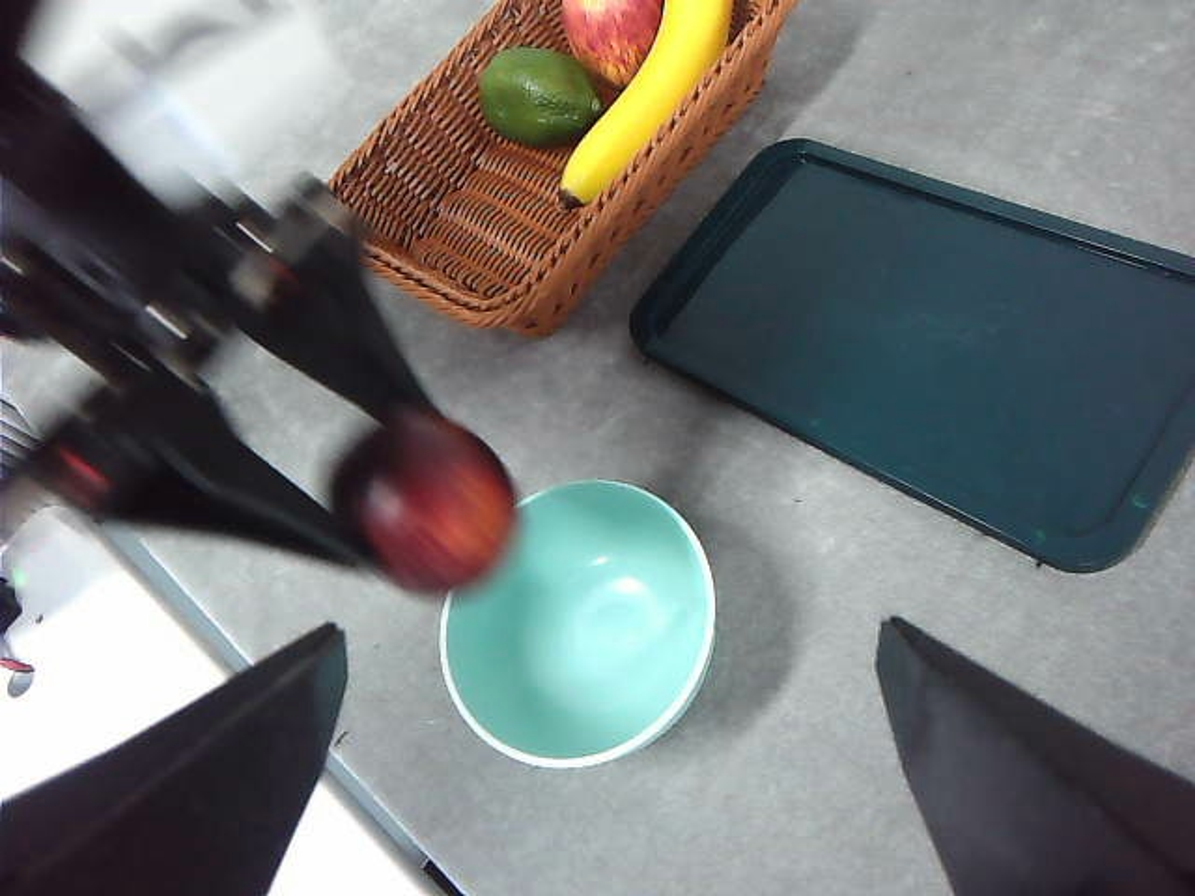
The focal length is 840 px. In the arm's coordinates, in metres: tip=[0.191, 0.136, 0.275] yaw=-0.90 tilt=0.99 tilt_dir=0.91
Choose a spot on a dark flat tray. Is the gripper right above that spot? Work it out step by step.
Dark flat tray: pixel (934, 346)
Where the gripper would land: (831, 863)
Error right in the image ≈ 0.081 m
Error up in the image ≈ 0.221 m
Image right, in the arm's axes = (cos(yaw), sin(yaw)) = (cos(-0.90), sin(-0.90)) = (0.622, -0.783)
Image up, in the arm's axes = (-sin(yaw), cos(yaw)) = (0.783, 0.622)
Move = error right * image right + error up * image up = 0.081 * (0.622, -0.783) + 0.221 * (0.783, 0.622) = (0.223, 0.074) m
Target = tip + move = (0.191, 0.136) + (0.223, 0.074) = (0.414, 0.210) m
Length of the move = sqrt(0.223^2 + 0.074^2) = 0.235 m
Lined up (within 0.02 m)? 0.235 >= 0.02, so no
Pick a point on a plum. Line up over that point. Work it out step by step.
Plum: pixel (424, 503)
Where the gripper would land: (831, 863)
Error right in the image ≈ -0.076 m
Error up in the image ≈ 0.068 m
Image right, in the arm's axes = (cos(yaw), sin(yaw)) = (cos(-0.90), sin(-0.90)) = (0.622, -0.783)
Image up, in the arm's axes = (-sin(yaw), cos(yaw)) = (0.783, 0.622)
Move = error right * image right + error up * image up = -0.076 * (0.622, -0.783) + 0.068 * (0.783, 0.622) = (0.006, 0.102) m
Target = tip + move = (0.191, 0.136) + (0.006, 0.102) = (0.197, 0.238) m
Length of the move = sqrt(0.006^2 + 0.102^2) = 0.102 m
Lined up to begin with (within 0.02 m)? 0.102 >= 0.02, so no
